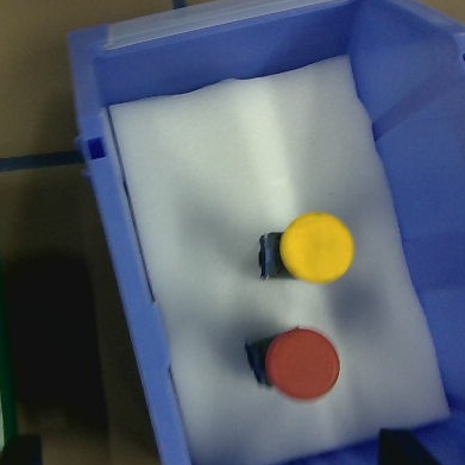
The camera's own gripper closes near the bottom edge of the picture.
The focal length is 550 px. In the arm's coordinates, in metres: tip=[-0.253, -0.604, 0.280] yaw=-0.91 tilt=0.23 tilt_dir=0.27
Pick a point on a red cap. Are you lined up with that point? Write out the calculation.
Red cap: at (301, 357)
Where the gripper would land: (168, 381)
Gap right in the image ≈ 0.083 m
Gap up in the image ≈ 0.006 m
Image right, in the arm's axes = (cos(yaw), sin(yaw)) = (cos(-0.91), sin(-0.91)) = (0.614, -0.790)
Image up, in the arm's axes = (-sin(yaw), cos(yaw)) = (0.790, 0.614)
Move = gap right × image right + gap up × image up = 0.083 × (0.614, -0.790) + 0.006 × (0.790, 0.614) = (0.056, -0.062) m
Target = tip + move = (-0.253, -0.604) + (0.056, -0.062) = (-0.197, -0.666) m
Distance to move = √(0.056² + (-0.062)²) = 0.084 m
Lined up (within 0.02 m)? 0.084 ≥ 0.02, so no
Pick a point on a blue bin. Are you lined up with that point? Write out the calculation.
Blue bin: at (420, 68)
Where the gripper would land: (168, 381)
Gap right in the image ≈ 0.163 m
Gap up in the image ≈ 0.181 m
Image right, in the arm's axes = (cos(yaw), sin(yaw)) = (cos(-0.91), sin(-0.91)) = (0.614, -0.790)
Image up, in the arm's axes = (-sin(yaw), cos(yaw)) = (0.790, 0.614)
Move = gap right × image right + gap up × image up = 0.163 × (0.614, -0.790) + 0.181 × (0.790, 0.614) = (0.243, -0.018) m
Target = tip + move = (-0.253, -0.604) + (0.243, -0.018) = (-0.010, -0.622) m
Distance to move = √(0.243² + (-0.018)²) = 0.244 m
Lined up (within 0.02 m)? 0.244 ≥ 0.02, so no
